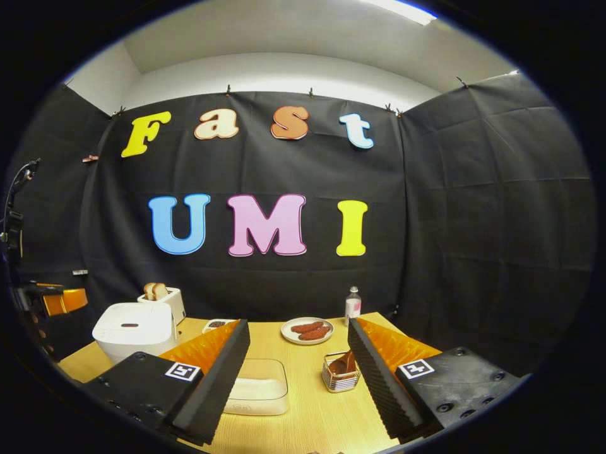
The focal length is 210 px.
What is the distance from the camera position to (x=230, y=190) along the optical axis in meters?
0.871

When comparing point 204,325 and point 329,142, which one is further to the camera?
point 329,142

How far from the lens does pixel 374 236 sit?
1.013 metres

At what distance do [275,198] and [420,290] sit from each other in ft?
3.042

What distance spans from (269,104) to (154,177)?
0.757 m

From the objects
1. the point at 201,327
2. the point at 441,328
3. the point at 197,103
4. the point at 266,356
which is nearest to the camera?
the point at 266,356

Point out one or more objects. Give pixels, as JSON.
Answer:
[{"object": "wooden table", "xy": [310, 416]}]

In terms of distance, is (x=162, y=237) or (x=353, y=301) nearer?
(x=353, y=301)

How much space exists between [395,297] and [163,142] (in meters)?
1.579

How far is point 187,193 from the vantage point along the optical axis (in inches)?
32.06

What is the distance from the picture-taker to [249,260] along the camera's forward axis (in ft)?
2.859

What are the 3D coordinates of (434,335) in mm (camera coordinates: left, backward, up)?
(-690, -727, -631)

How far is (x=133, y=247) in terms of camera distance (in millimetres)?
712

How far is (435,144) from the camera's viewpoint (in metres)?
0.905

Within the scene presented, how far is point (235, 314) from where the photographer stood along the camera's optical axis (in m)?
0.839

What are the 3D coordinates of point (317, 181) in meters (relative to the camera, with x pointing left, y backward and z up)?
(-0.071, -0.972, 0.256)

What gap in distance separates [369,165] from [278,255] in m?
0.750

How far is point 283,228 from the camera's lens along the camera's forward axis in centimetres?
91.3
